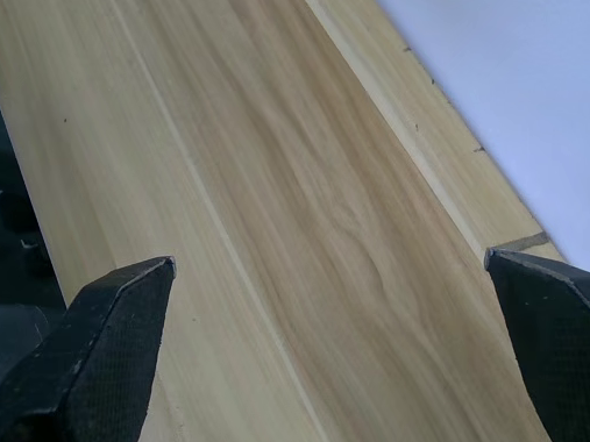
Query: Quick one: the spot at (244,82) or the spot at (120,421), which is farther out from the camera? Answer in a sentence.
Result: The spot at (244,82) is further away.
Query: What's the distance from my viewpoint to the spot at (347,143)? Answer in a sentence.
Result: It's roughly 13.1 inches from the lens.
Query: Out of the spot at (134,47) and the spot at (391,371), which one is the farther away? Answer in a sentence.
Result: The spot at (134,47) is the farther one.
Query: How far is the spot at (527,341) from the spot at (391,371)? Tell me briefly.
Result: Approximately 7.9 inches.
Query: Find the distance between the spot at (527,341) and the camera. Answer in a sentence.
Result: That's 3.4 inches.
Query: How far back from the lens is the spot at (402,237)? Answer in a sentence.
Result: I'd say 12.1 inches.
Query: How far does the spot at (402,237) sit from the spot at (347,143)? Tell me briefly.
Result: Looks like 3.2 inches.
